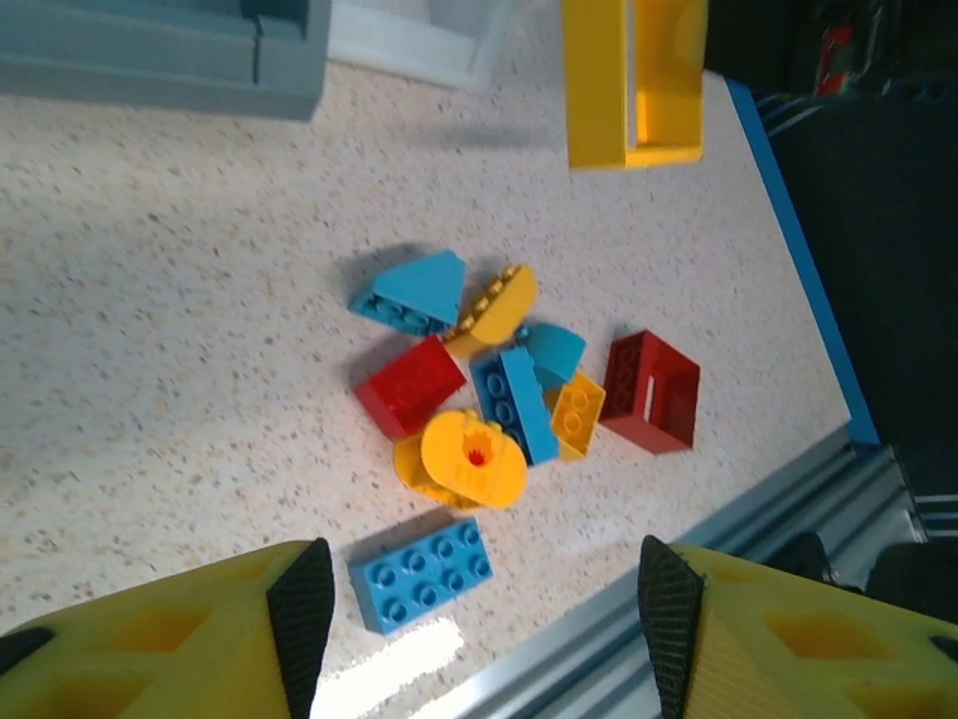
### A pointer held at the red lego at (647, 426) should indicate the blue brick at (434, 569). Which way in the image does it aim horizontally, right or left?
Left.

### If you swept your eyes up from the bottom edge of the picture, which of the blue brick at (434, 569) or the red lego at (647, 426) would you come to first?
The blue brick.

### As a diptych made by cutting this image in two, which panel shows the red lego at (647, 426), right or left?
Right.

